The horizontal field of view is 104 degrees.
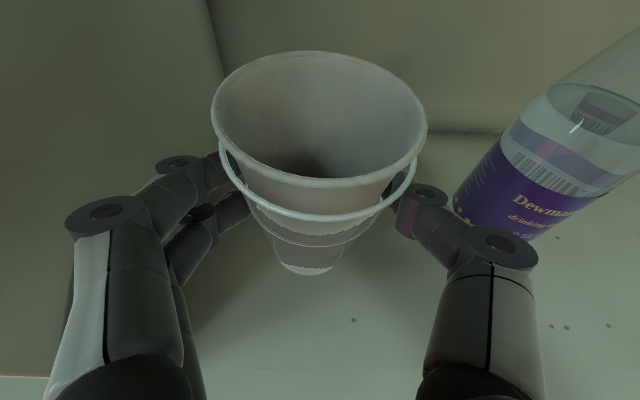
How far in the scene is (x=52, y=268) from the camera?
0.104 m

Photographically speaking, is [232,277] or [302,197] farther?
[232,277]

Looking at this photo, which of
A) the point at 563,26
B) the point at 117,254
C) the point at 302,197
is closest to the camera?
the point at 117,254

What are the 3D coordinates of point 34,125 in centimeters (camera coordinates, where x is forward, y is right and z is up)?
(9.5, -10.7, 2.8)

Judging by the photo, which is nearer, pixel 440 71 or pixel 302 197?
pixel 302 197

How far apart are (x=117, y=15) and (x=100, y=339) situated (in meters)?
0.168

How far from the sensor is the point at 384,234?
25.8 centimetres

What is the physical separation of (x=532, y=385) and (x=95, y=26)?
0.200 meters

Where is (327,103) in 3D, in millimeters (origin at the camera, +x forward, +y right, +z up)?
(129, 4, 49)

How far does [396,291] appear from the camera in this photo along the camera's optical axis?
0.735ft

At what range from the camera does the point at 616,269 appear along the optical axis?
0.823ft

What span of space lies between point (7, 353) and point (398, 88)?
0.174 metres

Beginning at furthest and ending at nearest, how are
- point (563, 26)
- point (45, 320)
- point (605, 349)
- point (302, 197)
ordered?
point (563, 26)
point (605, 349)
point (45, 320)
point (302, 197)

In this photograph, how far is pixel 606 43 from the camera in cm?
27.3

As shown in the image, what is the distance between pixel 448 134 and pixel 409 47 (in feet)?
0.461

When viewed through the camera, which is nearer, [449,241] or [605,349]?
[449,241]

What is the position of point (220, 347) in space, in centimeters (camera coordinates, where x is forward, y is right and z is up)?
(19.1, -7.5, -11.1)

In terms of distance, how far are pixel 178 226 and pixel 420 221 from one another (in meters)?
0.097

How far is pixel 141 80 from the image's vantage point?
15.4 centimetres

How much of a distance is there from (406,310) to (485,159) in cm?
13.4

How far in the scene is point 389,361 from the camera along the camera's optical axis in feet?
0.630

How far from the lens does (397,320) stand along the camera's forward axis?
210 millimetres

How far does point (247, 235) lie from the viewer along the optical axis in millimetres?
247
